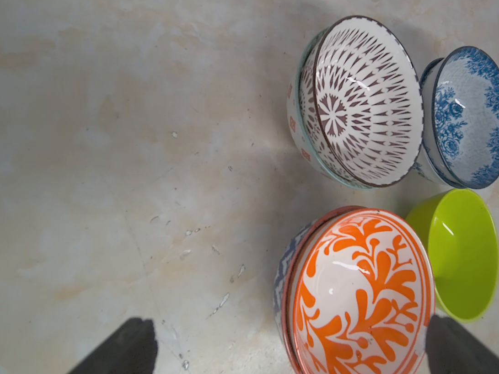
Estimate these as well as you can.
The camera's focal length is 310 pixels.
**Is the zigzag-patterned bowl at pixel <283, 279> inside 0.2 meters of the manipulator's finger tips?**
yes

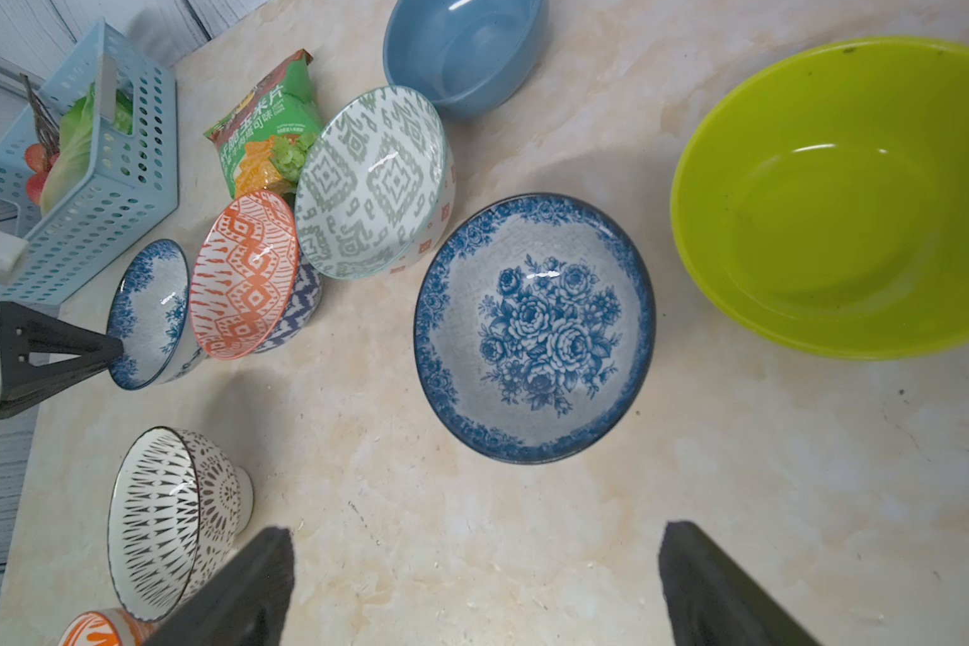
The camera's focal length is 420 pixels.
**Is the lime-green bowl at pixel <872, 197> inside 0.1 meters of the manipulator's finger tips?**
no

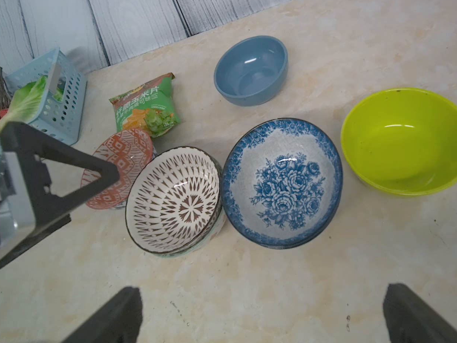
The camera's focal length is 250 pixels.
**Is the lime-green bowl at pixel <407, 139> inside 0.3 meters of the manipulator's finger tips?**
yes

